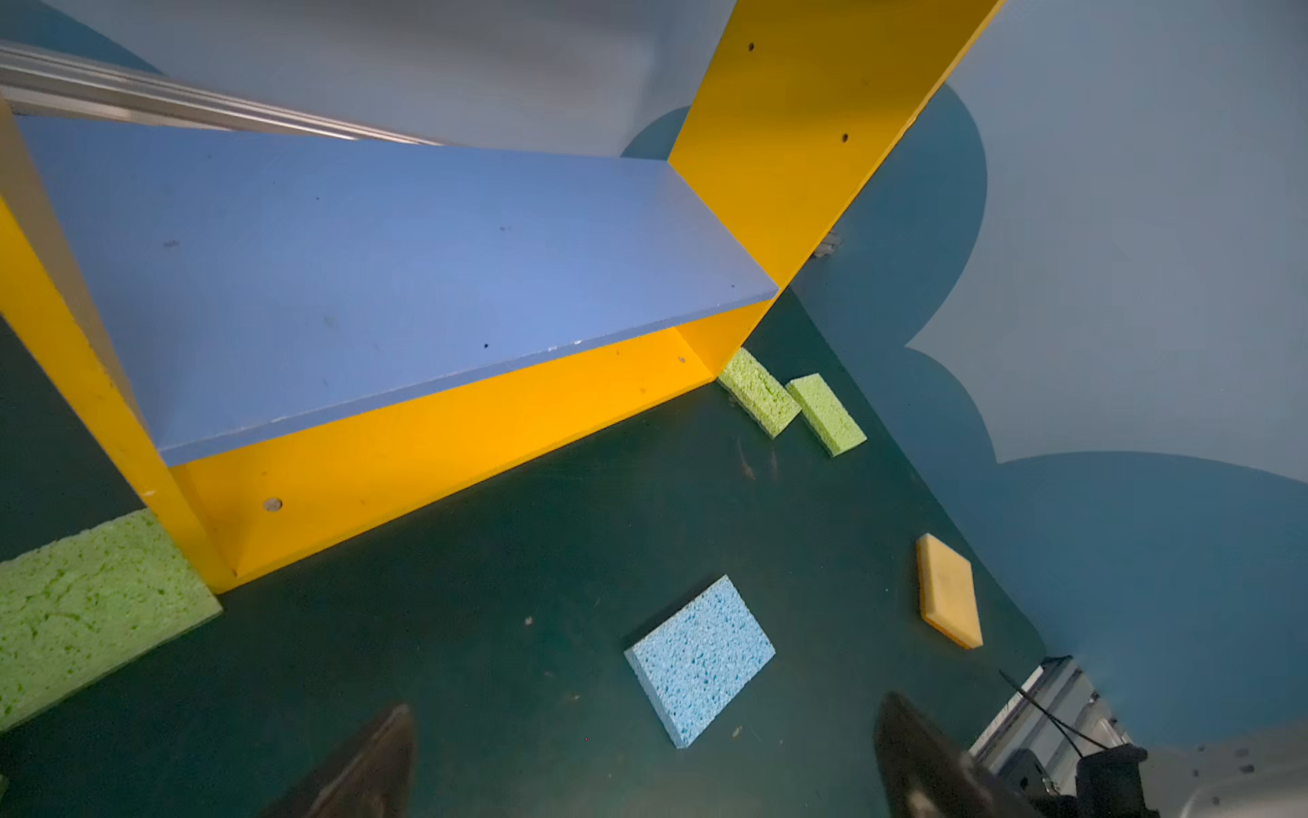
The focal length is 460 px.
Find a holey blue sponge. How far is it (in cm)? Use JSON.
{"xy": [706, 652], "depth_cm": 37.3}
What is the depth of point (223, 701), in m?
0.25
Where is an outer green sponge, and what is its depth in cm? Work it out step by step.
Position in the image: (828, 418)
Edges: (800, 378), (851, 448)
Size in the image = √((851 - 800)² + (448 - 378)²) = 87 px
Actual size ≈ 11.1 cm
Depth = focal length × actual size / size in the image = 460 × 11.1 / 87 = 58.7 cm
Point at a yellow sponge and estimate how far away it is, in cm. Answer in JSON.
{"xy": [942, 566], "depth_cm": 56.1}
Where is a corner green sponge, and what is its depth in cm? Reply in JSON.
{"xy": [106, 592], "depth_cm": 24.1}
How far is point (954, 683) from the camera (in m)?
0.50
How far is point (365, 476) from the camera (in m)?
0.34
